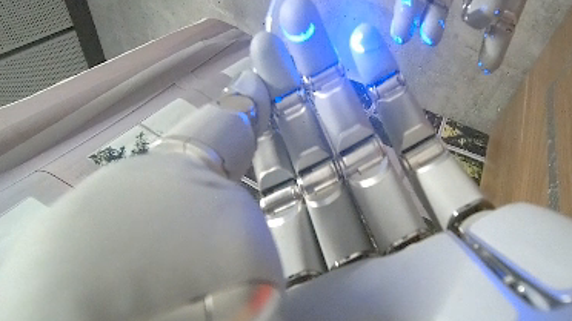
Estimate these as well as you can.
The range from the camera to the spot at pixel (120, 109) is 31.0 inches.
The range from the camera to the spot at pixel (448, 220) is 3.7 inches.
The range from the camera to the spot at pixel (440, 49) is 33.4 inches.
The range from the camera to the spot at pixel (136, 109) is 31.4 inches.
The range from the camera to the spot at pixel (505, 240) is 2.6 inches.
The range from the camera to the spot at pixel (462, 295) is 2.3 inches.
